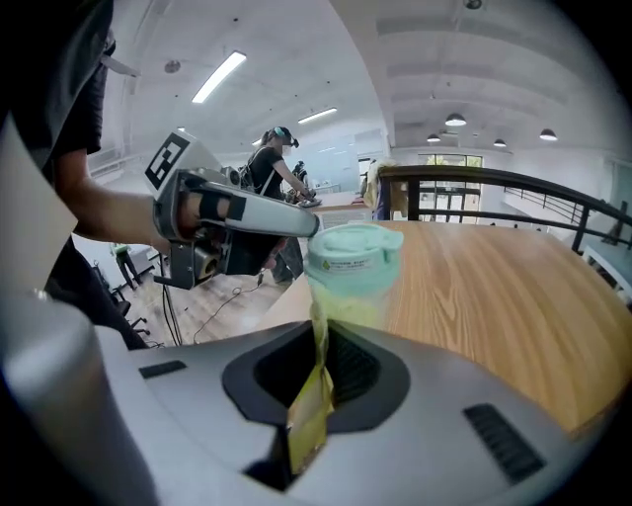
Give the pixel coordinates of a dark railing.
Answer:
(514, 184)

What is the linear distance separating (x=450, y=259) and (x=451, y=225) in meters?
0.313

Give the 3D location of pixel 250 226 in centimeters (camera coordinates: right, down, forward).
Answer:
(-5.6, -1.7, 11.0)

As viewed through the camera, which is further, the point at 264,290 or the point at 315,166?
the point at 315,166

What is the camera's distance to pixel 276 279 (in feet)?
5.550

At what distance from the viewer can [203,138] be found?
131.78 inches

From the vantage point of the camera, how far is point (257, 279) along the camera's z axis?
5.943 feet

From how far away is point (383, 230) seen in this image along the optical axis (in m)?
0.124

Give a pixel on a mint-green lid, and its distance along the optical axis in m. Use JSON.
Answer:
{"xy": [351, 258], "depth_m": 0.110}

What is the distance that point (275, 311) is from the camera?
305 mm

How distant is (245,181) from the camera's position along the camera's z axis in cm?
103.4

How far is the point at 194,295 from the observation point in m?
1.655

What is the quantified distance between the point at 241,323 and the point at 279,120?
579.2cm

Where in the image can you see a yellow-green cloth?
[310,412]

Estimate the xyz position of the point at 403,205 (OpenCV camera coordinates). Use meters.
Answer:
(0.485, -0.262, 0.811)

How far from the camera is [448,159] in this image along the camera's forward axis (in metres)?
4.226

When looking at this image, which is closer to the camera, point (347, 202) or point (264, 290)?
point (347, 202)

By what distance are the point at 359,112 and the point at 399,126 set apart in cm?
187.4

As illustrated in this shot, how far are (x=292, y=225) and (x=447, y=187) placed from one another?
7648mm

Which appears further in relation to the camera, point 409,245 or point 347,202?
point 347,202
